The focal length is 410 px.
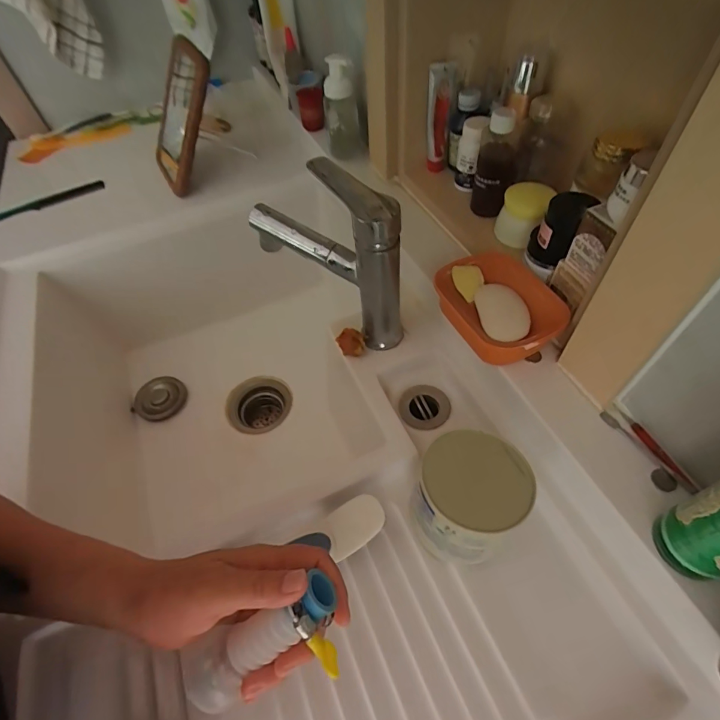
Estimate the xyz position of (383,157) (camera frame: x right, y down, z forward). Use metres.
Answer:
(0.036, -0.315, 0.637)

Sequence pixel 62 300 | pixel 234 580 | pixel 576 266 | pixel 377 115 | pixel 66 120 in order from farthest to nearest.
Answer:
1. pixel 66 120
2. pixel 62 300
3. pixel 377 115
4. pixel 576 266
5. pixel 234 580

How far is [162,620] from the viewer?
0.244 m

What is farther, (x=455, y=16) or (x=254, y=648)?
(x=455, y=16)

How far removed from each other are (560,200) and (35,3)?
0.885m

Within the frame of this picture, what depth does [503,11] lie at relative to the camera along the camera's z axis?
1.615 feet

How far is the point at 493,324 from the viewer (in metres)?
0.454

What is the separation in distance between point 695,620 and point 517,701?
145 millimetres

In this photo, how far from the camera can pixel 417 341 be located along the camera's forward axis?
48.7 cm

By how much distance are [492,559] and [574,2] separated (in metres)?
0.603

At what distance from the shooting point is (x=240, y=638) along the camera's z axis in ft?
0.834

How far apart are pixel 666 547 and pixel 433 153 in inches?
21.07

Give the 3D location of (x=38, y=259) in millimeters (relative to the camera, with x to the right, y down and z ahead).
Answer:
(-488, -152, 620)

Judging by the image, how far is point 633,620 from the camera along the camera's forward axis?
0.320m

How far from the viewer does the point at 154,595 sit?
0.244m

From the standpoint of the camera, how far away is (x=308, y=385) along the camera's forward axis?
953mm

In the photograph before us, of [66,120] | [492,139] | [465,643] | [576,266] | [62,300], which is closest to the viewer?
[465,643]

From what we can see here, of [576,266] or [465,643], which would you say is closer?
[465,643]

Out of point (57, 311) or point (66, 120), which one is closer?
point (57, 311)

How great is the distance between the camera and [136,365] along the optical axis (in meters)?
0.783

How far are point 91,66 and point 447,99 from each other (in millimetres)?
688

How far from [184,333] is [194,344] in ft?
0.103

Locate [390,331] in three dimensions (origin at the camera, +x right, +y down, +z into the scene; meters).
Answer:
(0.037, -0.035, 0.500)
